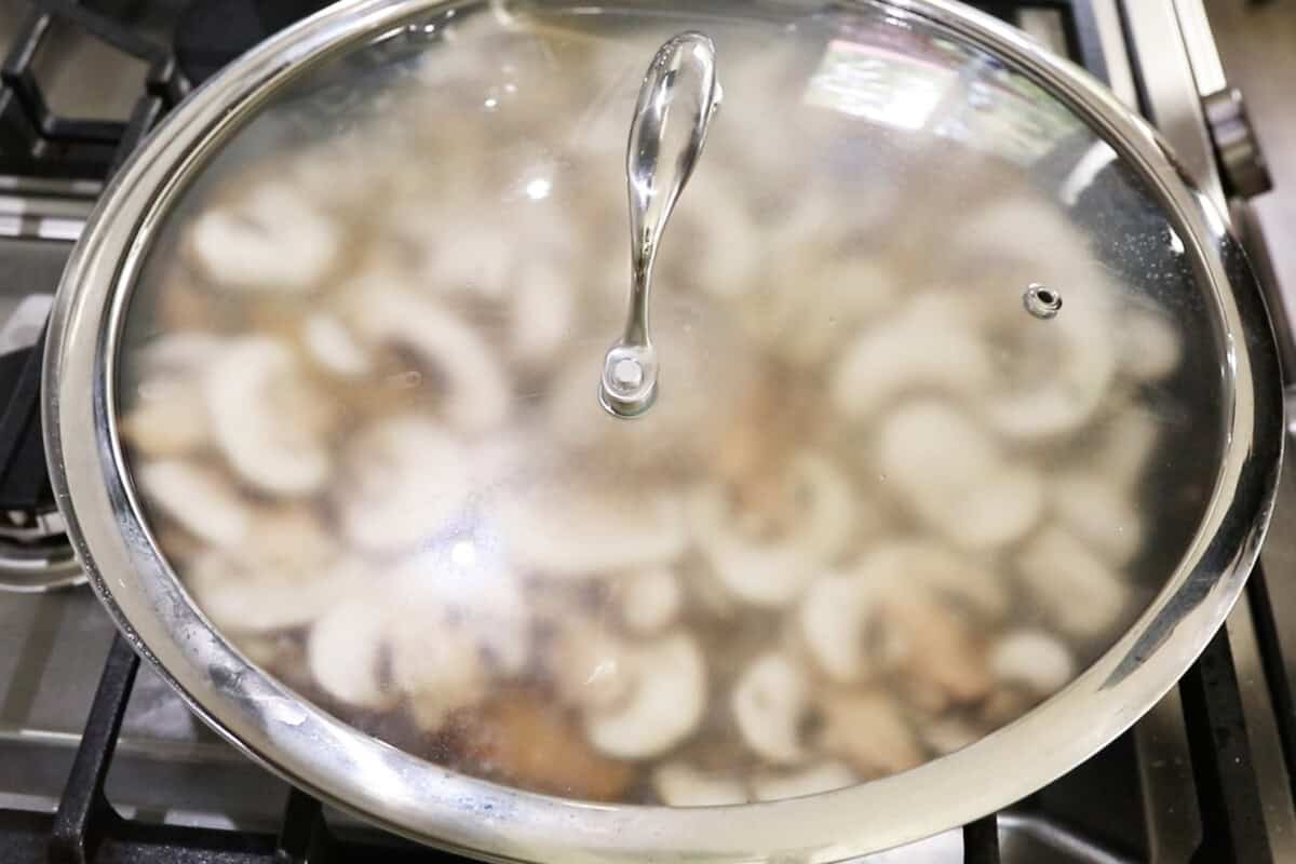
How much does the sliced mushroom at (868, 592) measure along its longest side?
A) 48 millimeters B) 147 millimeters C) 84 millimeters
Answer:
A
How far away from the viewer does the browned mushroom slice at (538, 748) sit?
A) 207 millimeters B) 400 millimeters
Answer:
B
